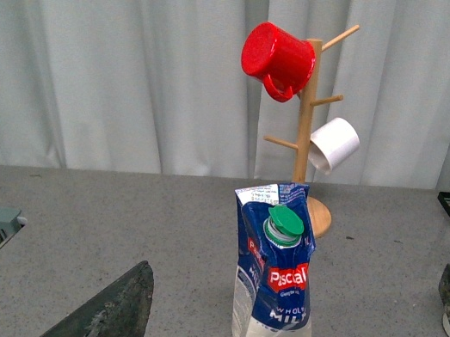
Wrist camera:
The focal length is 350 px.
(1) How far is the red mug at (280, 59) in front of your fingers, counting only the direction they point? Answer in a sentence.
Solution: Moving straight along its axis, the tool tip reaches the level of the red mug at (280, 59) after 14.2 in.
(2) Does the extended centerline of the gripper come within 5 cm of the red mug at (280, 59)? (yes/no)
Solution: yes
